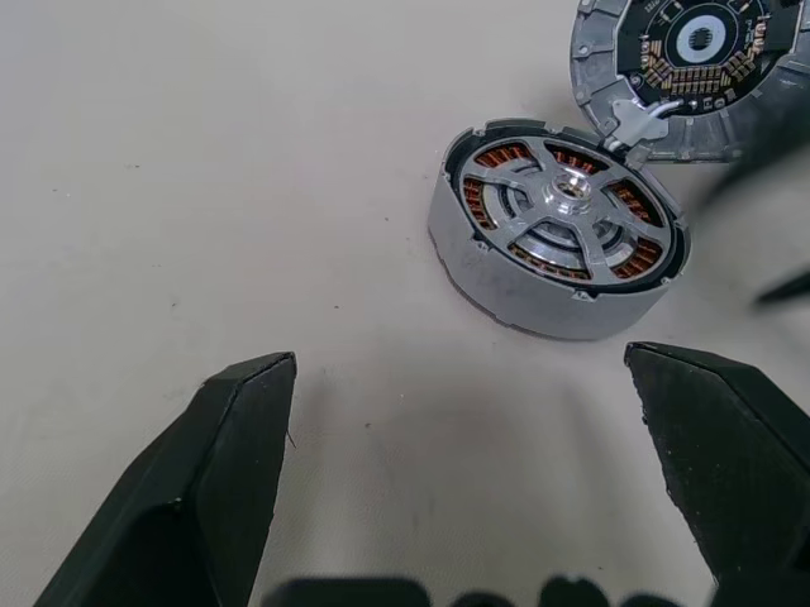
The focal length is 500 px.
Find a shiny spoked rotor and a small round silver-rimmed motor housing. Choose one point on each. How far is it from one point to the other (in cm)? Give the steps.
Shiny spoked rotor: at (549, 199), depth ≈ 16.6 cm
Small round silver-rimmed motor housing: at (563, 240), depth ≈ 15.9 cm
Difference in the image plane ≈ 1.5 cm
Depth difference = 16.6 - 15.9 = 0.7 cm
Distance = √(difference in the image plane² + depth difference²) = √(1.5² + 0.7²) = 1.7 cm
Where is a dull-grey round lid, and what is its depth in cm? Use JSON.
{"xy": [676, 79], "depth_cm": 16.4}
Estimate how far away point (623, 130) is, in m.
0.18
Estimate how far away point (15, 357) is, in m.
0.13
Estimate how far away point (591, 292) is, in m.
0.15
